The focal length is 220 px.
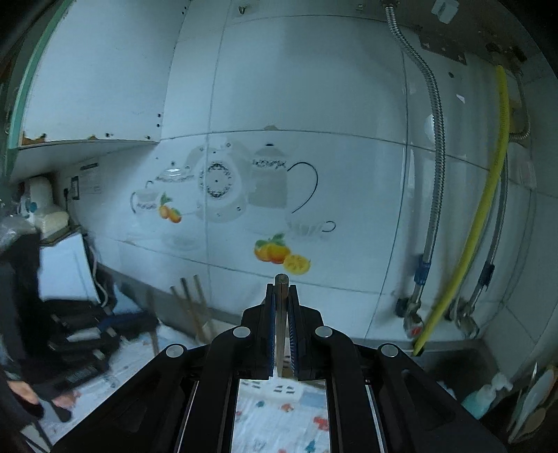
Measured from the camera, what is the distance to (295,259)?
35.8cm

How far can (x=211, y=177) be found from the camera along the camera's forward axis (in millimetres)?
356

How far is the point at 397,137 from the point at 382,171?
0.199ft

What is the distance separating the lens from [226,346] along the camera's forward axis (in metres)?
0.072

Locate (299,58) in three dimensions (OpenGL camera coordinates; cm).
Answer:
(3.4, 29.1, -25.9)

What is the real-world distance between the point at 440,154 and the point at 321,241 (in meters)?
0.228

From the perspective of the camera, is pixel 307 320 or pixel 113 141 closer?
pixel 307 320

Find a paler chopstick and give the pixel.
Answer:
(280, 314)

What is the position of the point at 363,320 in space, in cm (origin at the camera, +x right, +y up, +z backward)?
(15.9, -15.5, -35.7)

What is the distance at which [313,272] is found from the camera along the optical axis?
14.05 inches

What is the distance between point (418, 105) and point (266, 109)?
245mm

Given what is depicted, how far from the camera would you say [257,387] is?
315 millimetres

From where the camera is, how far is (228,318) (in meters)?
0.420

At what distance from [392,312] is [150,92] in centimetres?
62.5

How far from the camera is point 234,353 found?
7.1cm

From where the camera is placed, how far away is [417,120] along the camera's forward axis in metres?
0.243

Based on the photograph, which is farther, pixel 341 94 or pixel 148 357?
pixel 148 357

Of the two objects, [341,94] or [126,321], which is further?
[341,94]
